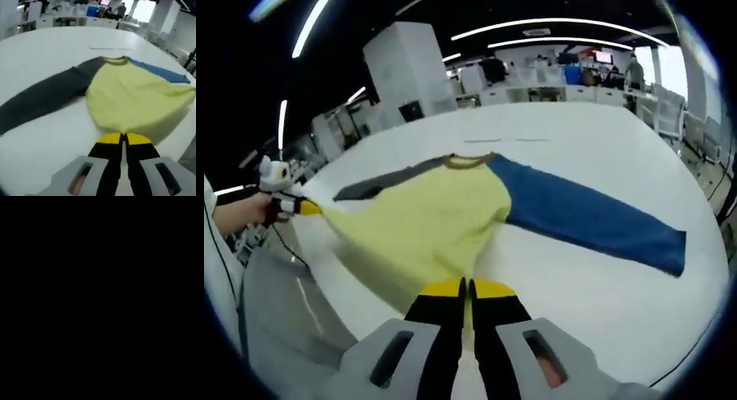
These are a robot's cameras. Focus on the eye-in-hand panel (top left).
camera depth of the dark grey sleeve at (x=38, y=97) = 235 millimeters
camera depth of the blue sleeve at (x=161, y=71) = 438 millimeters
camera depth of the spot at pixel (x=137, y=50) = 582 millimeters
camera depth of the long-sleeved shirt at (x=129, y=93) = 285 millimeters
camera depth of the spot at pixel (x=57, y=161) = 153 millimeters
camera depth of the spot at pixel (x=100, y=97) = 256 millimeters
